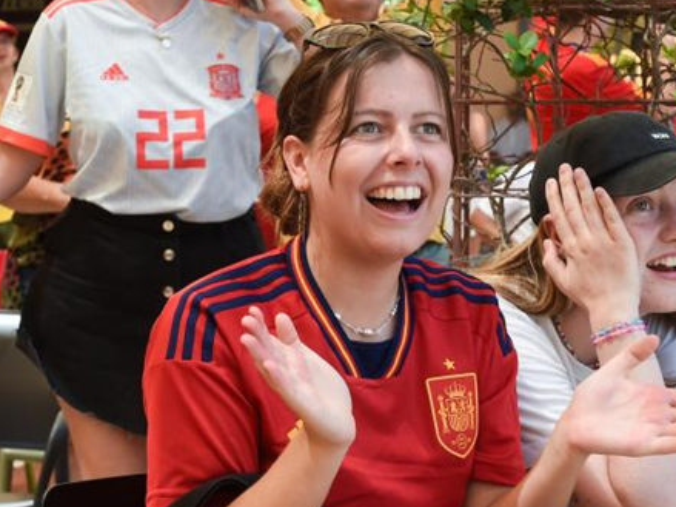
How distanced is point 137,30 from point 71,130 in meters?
0.24

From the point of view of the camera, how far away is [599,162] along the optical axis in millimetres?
2089

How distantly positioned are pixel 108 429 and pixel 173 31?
79 cm

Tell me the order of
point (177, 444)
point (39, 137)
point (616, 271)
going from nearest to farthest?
point (177, 444) → point (616, 271) → point (39, 137)

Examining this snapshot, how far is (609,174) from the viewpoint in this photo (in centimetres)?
208

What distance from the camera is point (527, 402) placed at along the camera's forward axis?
1997mm

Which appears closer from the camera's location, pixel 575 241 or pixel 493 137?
pixel 575 241

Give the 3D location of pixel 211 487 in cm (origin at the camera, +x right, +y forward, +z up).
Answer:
(-14, 158, -26)

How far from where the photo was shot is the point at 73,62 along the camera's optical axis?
9.10ft

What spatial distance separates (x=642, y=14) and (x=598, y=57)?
27 centimetres

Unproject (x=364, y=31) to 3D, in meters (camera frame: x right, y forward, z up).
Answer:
(0.03, 1.86, 0.29)

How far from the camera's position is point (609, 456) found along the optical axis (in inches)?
75.4

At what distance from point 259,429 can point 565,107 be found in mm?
1335

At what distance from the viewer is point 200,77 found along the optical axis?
278 cm

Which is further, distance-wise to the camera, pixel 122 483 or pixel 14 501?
pixel 14 501

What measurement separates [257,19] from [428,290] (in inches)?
44.3

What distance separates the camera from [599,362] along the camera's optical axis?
1.96m

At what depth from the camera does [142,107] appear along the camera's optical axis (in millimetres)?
2724

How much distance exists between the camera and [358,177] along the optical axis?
5.86ft

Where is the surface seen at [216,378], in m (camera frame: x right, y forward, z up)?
(-0.14, 1.67, -0.14)

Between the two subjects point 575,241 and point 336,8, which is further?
point 336,8

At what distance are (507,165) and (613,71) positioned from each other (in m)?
0.28

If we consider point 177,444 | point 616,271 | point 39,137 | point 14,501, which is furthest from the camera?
point 14,501
